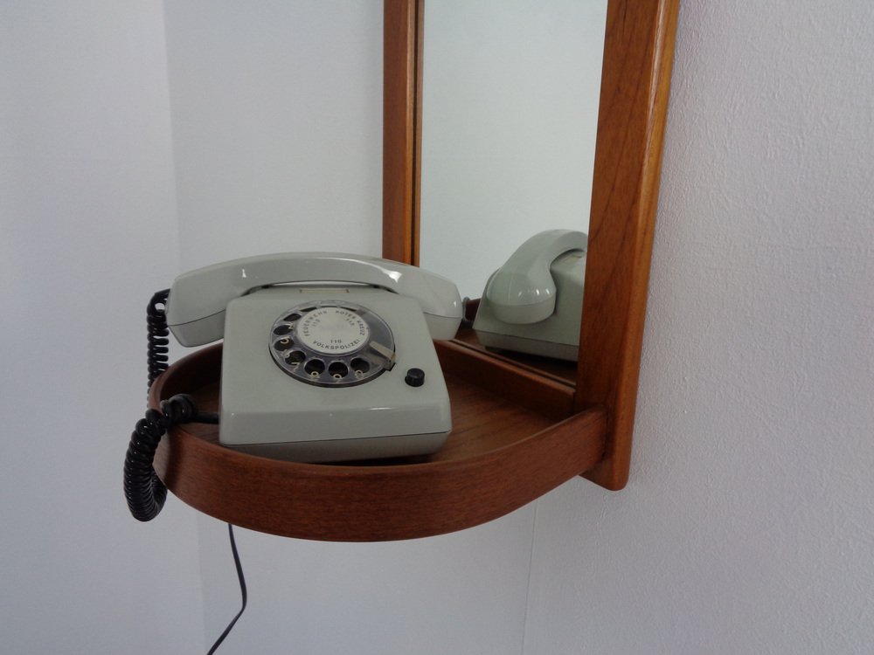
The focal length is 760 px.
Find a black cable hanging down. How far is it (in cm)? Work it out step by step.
Pixel: (154, 422)
Edges: (143, 520), (168, 289)
Size in the image = √((168 - 143)² + (520 - 289)²) = 232 px
Actual size ≈ 16.6 cm
Depth = focal length × actual size / size in the image = 760 × 16.6 / 232 = 54.4 cm
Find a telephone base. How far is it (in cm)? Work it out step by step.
Pixel: (321, 408)
Edges: (221, 371), (448, 399)
Size in the image = √((448 - 221)² + (399 - 371)²) = 229 px
Actual size ≈ 15.5 cm
Depth = focal length × actual size / size in the image = 760 × 15.5 / 229 = 51.4 cm
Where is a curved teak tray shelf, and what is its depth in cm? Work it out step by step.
Pixel: (394, 489)
Edges: (160, 475), (600, 454)
Size in the image = √((600 - 160)² + (475 - 454)²) = 441 px
Actual size ≈ 28.6 cm
Depth = focal length × actual size / size in the image = 760 × 28.6 / 441 = 49.3 cm
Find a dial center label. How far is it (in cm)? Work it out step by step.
Pixel: (333, 331)
Edges: (297, 328), (370, 333)
Size in the image = √((370 - 297)² + (333 - 328)²) = 73 px
Actual size ≈ 5.4 cm
Depth = focal length × actual size / size in the image = 760 × 5.4 / 73 = 56.2 cm
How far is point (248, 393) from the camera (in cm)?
50.5
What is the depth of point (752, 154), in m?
0.503
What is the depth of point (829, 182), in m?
0.471
